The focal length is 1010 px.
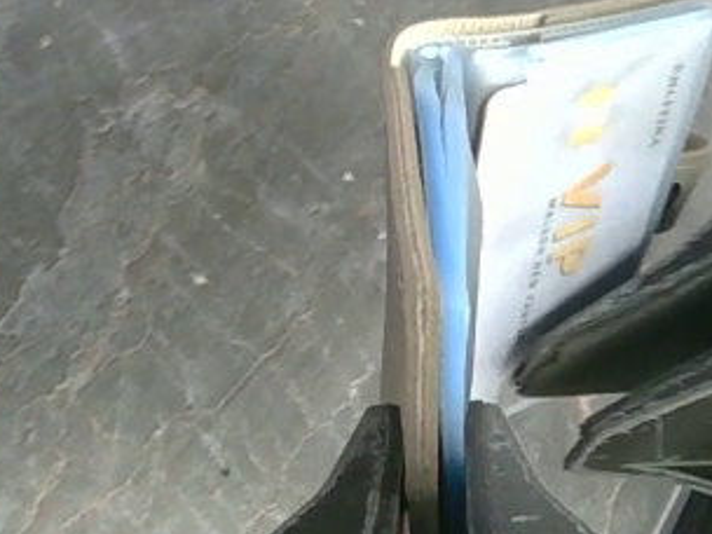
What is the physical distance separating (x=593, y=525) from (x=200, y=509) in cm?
20.0

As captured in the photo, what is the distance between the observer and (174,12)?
0.995 feet

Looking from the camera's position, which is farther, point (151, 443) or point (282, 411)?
point (282, 411)

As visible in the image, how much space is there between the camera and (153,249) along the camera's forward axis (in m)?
0.288

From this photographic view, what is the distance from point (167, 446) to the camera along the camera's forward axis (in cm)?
28.2

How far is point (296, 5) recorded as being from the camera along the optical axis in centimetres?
33.9

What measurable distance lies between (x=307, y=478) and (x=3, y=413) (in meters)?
0.099

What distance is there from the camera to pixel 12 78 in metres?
0.266

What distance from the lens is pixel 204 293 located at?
0.977 ft

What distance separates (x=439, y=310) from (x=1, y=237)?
168 mm

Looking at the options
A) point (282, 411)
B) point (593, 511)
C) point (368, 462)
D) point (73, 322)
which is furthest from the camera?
point (593, 511)

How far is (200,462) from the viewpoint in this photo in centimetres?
28.9

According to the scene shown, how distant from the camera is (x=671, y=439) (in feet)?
0.646

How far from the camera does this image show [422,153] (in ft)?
0.441

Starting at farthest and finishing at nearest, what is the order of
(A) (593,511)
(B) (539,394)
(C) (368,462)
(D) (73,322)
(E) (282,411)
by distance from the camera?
(A) (593,511) > (E) (282,411) > (D) (73,322) > (B) (539,394) > (C) (368,462)

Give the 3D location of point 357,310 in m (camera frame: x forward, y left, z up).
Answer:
(0.339, -0.001, -0.015)

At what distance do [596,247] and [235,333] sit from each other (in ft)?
0.431

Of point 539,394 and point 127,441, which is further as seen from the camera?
point 127,441

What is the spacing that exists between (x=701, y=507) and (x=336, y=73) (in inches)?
10.99

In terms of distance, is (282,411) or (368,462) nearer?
(368,462)

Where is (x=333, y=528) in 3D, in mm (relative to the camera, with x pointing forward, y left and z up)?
(95, 2, -25)

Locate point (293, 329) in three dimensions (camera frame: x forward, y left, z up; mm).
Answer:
(320, 19, -20)

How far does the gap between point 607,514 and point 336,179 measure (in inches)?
7.80
